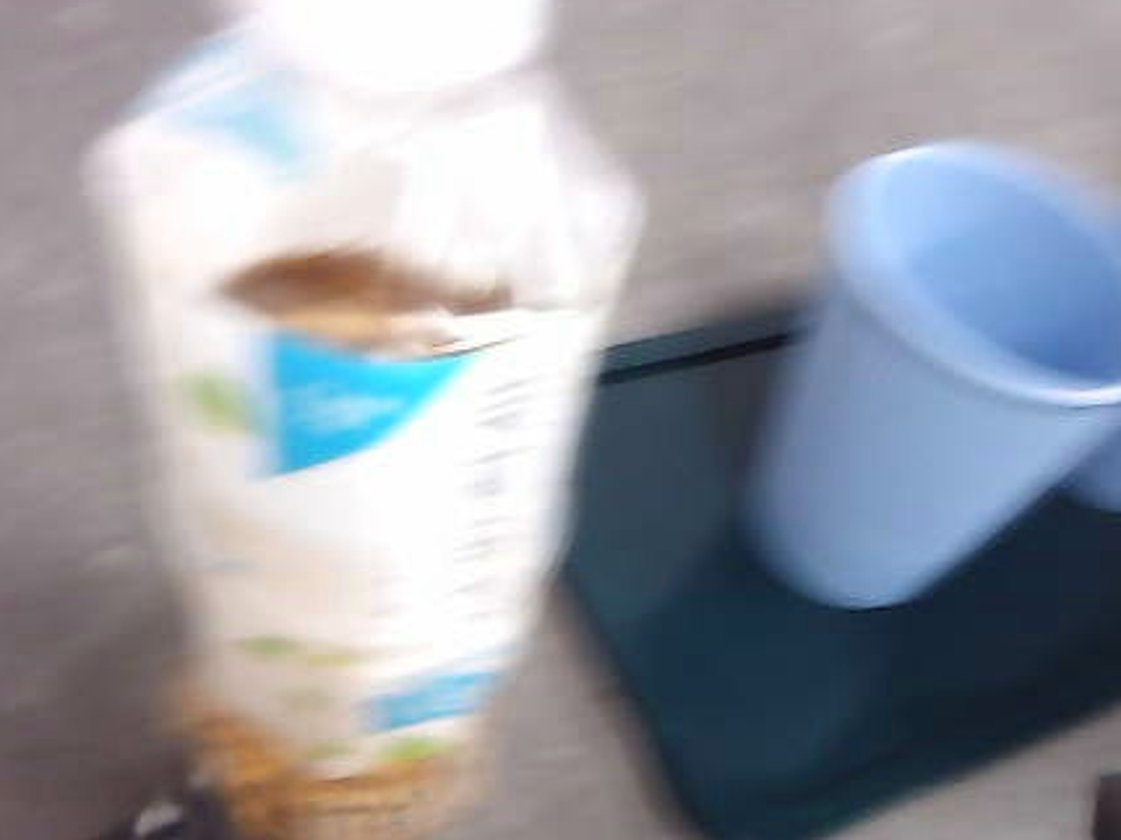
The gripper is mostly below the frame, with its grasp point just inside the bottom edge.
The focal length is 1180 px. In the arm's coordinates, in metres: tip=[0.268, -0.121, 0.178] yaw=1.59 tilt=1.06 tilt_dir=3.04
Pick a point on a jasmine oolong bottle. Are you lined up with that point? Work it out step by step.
Jasmine oolong bottle: at (368, 397)
Where the gripper would land if it went straight down: below the image
Offset right in the image ≈ -0.037 m
Offset up in the image ≈ 0.044 m
Image right, in the arm's axes = (cos(yaw), sin(yaw)) = (cos(1.59), sin(1.59)) = (-0.019, 1.000)
Image up, in the arm's axes = (-sin(yaw), cos(yaw)) = (-1.000, -0.019)
Move = offset right * image right + offset up * image up = -0.037 * (-0.019, 1.000) + 0.044 * (-1.000, -0.019) = (-0.043, -0.038) m
Target = tip + move = (0.268, -0.121) + (-0.043, -0.038) = (0.225, -0.159) m
Length of the move = sqrt((-0.043)^2 + (-0.038)^2) = 0.057 m
Lined up (within 0.02 m)? 0.057 >= 0.02, so no
